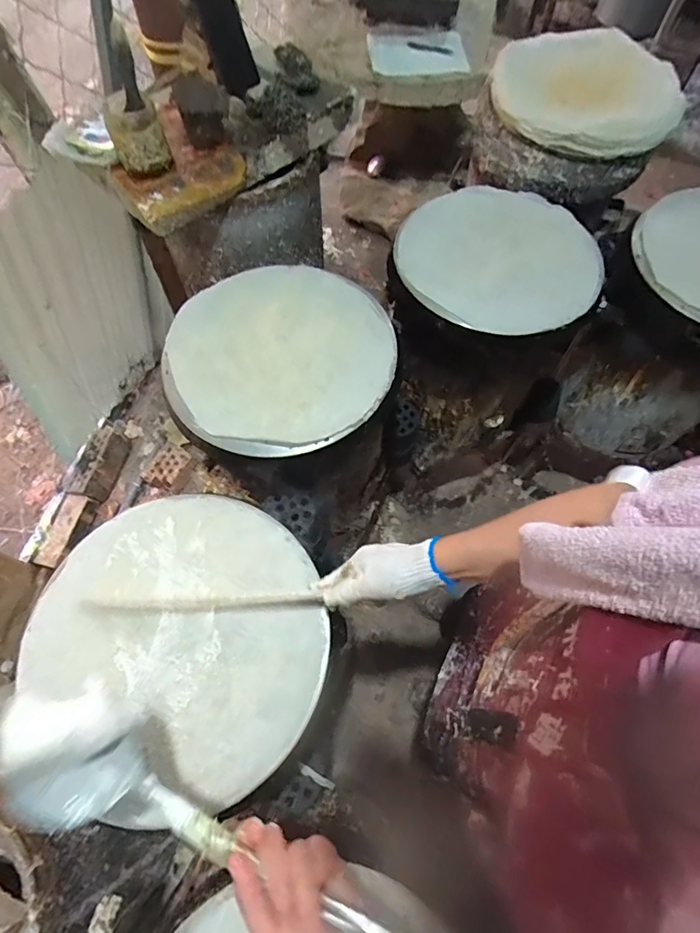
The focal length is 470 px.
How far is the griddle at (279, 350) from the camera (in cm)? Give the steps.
Edges: (161, 362), (398, 362)
Actual span ≈ 39.6 cm
Span in pixels = 398 − 161 = 237 px
Depth = focal length × actual span / span in pixels = 470 × 39.6 / 237 = 78.5 cm
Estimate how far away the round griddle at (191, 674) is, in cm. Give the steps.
Edges: (60, 564), (311, 720)
Actual span ≈ 37.7 cm
Span in pixels = √((311 − 60)² + (720 − 564)²) = 296 px
Depth = focal length × actual span / span in pixels = 470 × 37.7 / 296 = 59.9 cm
